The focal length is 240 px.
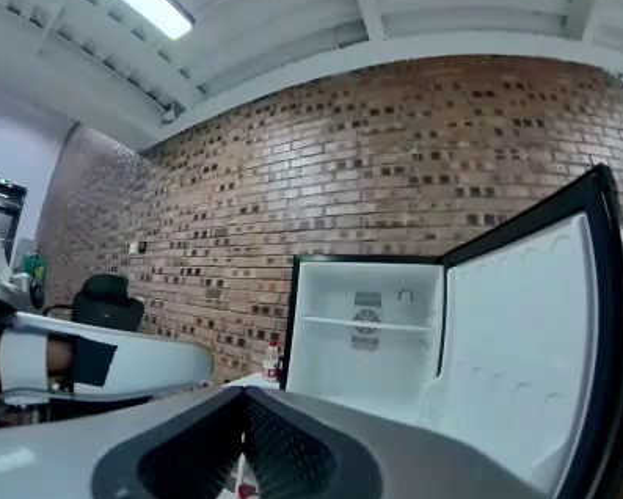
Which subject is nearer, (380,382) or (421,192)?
(380,382)

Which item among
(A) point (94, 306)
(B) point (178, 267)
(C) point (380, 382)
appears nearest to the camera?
(C) point (380, 382)

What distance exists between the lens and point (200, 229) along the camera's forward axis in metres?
1.35

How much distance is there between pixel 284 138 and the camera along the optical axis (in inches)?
52.24

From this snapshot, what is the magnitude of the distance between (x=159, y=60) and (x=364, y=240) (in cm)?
209.9

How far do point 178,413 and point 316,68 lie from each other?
6.055ft

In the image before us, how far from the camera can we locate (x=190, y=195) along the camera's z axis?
1.47 meters

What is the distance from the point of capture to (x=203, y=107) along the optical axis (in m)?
1.71

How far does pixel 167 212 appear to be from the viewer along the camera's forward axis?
1506 millimetres

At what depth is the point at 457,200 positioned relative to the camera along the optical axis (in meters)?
0.97

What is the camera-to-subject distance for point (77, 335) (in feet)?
0.20

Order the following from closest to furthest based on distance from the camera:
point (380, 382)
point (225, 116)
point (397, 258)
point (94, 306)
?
1. point (397, 258)
2. point (380, 382)
3. point (94, 306)
4. point (225, 116)

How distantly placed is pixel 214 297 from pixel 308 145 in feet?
3.23

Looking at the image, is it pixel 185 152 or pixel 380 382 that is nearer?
pixel 380 382

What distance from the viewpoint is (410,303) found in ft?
2.47

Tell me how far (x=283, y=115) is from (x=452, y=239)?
3.765 feet

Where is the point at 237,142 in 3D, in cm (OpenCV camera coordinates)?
(-45.4, -72.1, 144.6)

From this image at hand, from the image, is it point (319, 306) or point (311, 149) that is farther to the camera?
point (311, 149)

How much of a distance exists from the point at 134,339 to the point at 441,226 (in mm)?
1086

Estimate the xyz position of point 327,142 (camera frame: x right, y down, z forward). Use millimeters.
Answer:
(98, -565, 1233)

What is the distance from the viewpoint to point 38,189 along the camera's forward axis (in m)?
2.85

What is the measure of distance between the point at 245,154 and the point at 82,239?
242.5 centimetres

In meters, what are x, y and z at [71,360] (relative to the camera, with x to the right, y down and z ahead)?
(-0.094, 0.044, 0.057)
